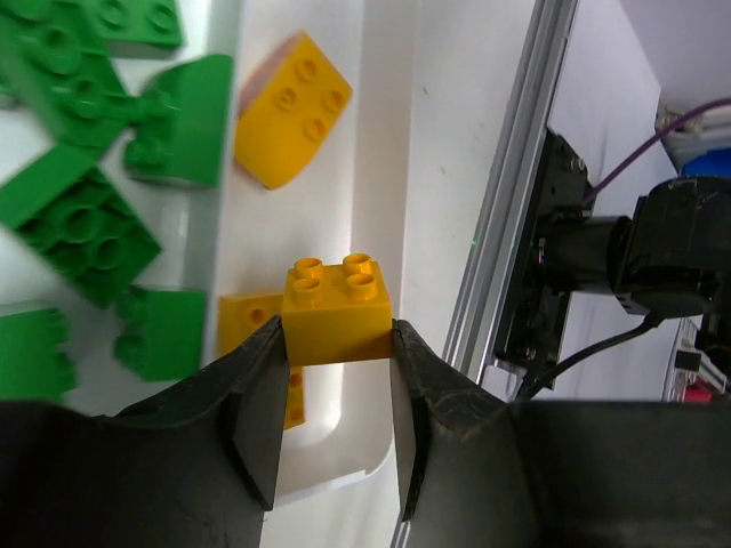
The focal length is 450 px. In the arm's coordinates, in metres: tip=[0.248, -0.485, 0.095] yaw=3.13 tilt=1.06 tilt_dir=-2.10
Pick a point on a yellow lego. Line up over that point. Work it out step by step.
Yellow lego: at (295, 97)
Spot straight below the gripper: (340, 328)
Gap right in the picture ≈ 0.005 m (measured in the arm's xy plane; from this camera angle, the point appears left of the landing spot)
Gap up in the picture ≈ 0.087 m
Picture right, in the arm's axes = (cos(yaw), sin(yaw)) = (cos(3.13), sin(3.13)) = (-1.000, 0.012)
Picture up, in the arm's axes = (-sin(yaw), cos(yaw)) = (-0.012, -1.000)
Move = gap right × picture right + gap up × picture up = 0.005 × (-1.000, 0.012) + 0.087 × (-0.012, -1.000) = (-0.006, -0.087) m
Target = tip + move = (0.248, -0.485) + (-0.006, -0.087) = (0.242, -0.572) m
Distance to move = √((-0.006)² + (-0.087)²) = 0.087 m
Lined up already (within 0.02 m)? 0.087 ≥ 0.02, so no
